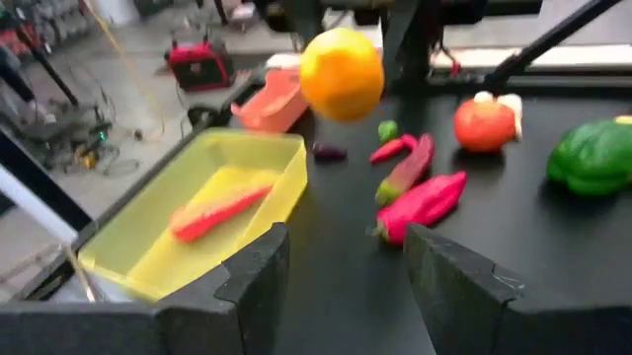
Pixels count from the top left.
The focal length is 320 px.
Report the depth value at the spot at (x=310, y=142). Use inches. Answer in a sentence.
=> Looking through the camera, the spot at (x=310, y=142) is about 21.5 inches away.
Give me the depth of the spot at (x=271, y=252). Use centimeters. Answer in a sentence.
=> The distance between the lens and the spot at (x=271, y=252) is 8.0 centimeters.
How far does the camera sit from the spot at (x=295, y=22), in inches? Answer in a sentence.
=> From where the picture was taken, the spot at (x=295, y=22) is about 10.0 inches away.
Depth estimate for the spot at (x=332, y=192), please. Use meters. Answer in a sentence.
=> Along the camera's viewing axis, the spot at (x=332, y=192) is 0.449 meters out.
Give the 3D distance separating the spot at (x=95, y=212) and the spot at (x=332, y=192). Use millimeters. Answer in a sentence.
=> The vector from the spot at (x=95, y=212) to the spot at (x=332, y=192) has a length of 2100 millimeters.
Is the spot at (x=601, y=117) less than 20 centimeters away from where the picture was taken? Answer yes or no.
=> no
